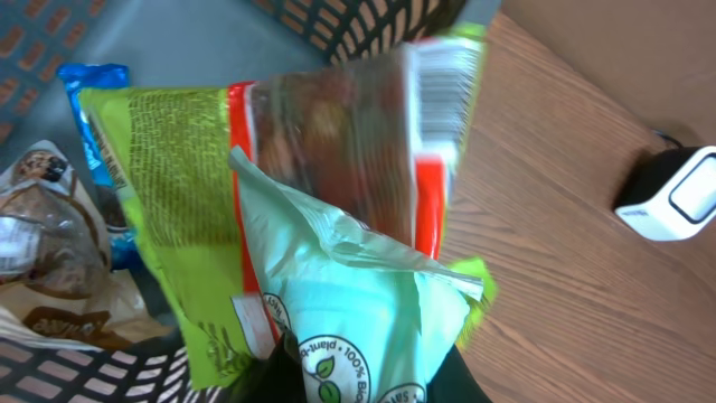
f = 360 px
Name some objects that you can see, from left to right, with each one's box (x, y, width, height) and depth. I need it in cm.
- gray plastic basket: [0, 0, 499, 403], 36.7 cm
- brown plastic wrapper: [0, 141, 171, 208], 28.0 cm
- blue wrapper: [57, 64, 84, 205], 32.3 cm
- white black electronic device: [615, 146, 101, 95], 48.3 cm

